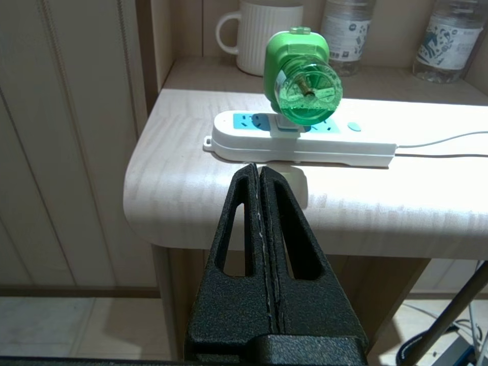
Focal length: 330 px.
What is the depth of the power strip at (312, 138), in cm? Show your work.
Real size ≈ 16.0 cm
Edges: (211, 134), (391, 142)
Apparent size = √((391 - 211)² + (142 - 134)²) = 180 px
Depth = focal length · real size / apparent size = 330 · 16.0 / 180 = 29.3 cm
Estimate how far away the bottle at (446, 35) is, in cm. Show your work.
Real size ≈ 6.6 cm
Edges: (427, 28), (473, 45)
Apparent size = √((473 - 427)² + (45 - 28)²) = 49 px
Depth = focal length · real size / apparent size = 330 · 6.6 / 49 = 44.4 cm
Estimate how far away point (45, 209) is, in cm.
78.0
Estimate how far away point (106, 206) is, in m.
0.777
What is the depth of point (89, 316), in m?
0.938
